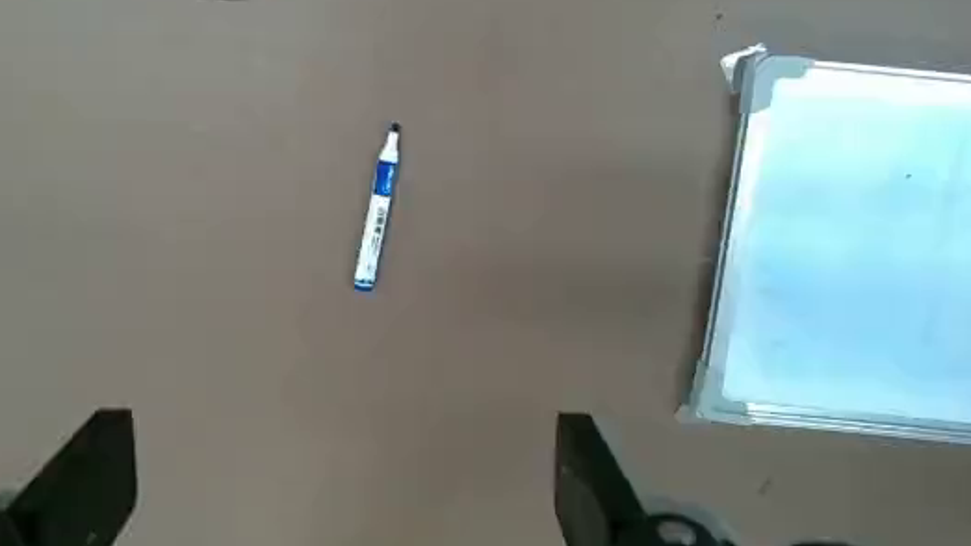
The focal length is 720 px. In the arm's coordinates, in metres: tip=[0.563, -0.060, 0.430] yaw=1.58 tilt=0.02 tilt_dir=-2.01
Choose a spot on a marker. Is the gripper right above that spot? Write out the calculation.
Marker: at (379, 207)
Spot straight below the gripper: (395, 190)
Gap right in the picture ≈ -0.012 m
Gap up in the picture ≈ -0.012 m
Picture right, in the arm's axes = (cos(yaw), sin(yaw)) = (cos(1.58), sin(1.58)) = (-0.009, 1.000)
Picture up, in the arm's axes = (-sin(yaw), cos(yaw)) = (-1.000, -0.009)
Move = gap right * picture right + gap up * picture up = -0.012 * (-0.009, 1.000) + (-0.012) * (-1.000, -0.009) = (0.012, -0.012) m
New position = tip + move = (0.563, -0.060) + (0.012, -0.012) = (0.575, -0.072) m
Length of the move = sqrt(0.012^2 + (-0.012)^2) = 0.017 m
Lined up (within 0.02 m)? 0.017 < 0.02, so yes
